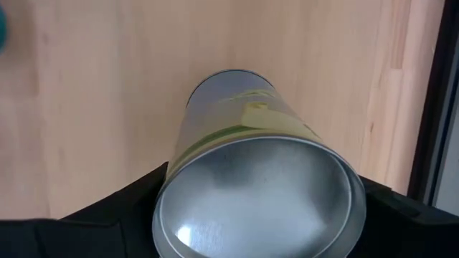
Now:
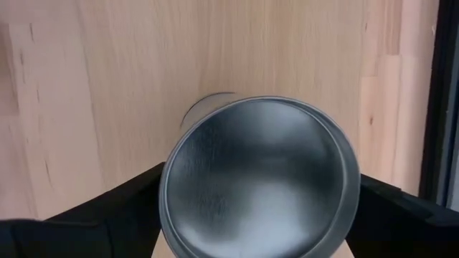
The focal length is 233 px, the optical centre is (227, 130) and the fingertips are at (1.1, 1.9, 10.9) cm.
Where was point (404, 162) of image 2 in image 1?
[397, 163]
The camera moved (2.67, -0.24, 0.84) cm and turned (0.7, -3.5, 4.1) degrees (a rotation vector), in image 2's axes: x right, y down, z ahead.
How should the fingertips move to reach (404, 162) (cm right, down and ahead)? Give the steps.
In image 1: (397, 163)
Lens distortion: small
Without the rotation = (397, 163) rotated by (-0.7, 3.5, -4.1) degrees = (422, 154)
Shift in x = 422 - 404 = 18 px
Pixels from centre = 422 - 227 = 195 px
Depth = (focal length * move right - pixels from centre * move ahead) / shift = (233 * 2.67 - 195 * 0.84) / 18 = (622.11 - 163.8) / 18 = 458.31 / 18 = 25.5 cm
Right of the camera ≈ 19.6 cm
Down from the camera ≈ 3.5 cm
From the fingertips = (right, down, depth) - fingertips = (19.6, 3.5, 25.5) - (1.1, 1.9, 10.9) = (18.5, 1.6, 14.6) cm
If I closed now, would that point be between the fingertips? no
